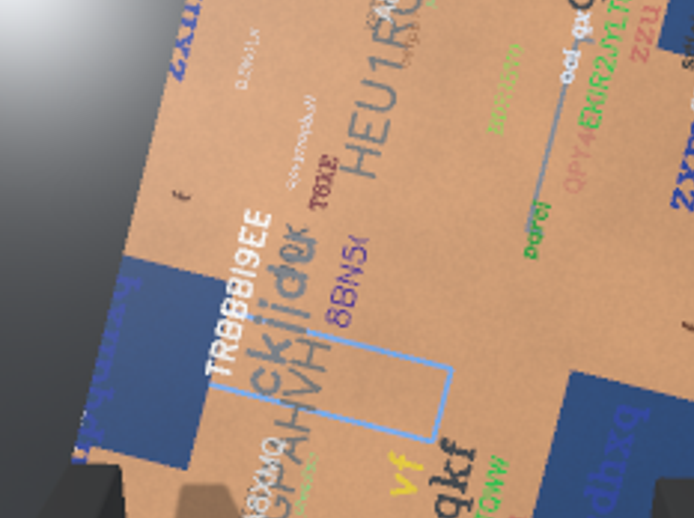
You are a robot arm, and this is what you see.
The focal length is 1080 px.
Is the spot at pixel (x=665, y=123) nearer to the camera than the spot at pixel (x=58, y=81), or the other way round?
The spot at pixel (x=665, y=123)

Is the spot at pixel (x=81, y=165) nearer to the camera than the book near (x=573, y=311), or the other way round?
The book near (x=573, y=311)

Is the spot at pixel (x=427, y=43) nearer to the camera than the spot at pixel (x=75, y=403), or the other way round?
The spot at pixel (x=427, y=43)

how far away is the spot at pixel (x=394, y=162) from the camera in this shot
Measure in cm.
Roughly 15.0 cm

I'd like the distance from the camera to the spot at pixel (x=609, y=349). Measure in cm.
Roughly 14.9 cm

What distance separates the spot at pixel (x=58, y=81) from the book near (x=573, y=311)? Measure in cm.
Roughly 8.9 cm

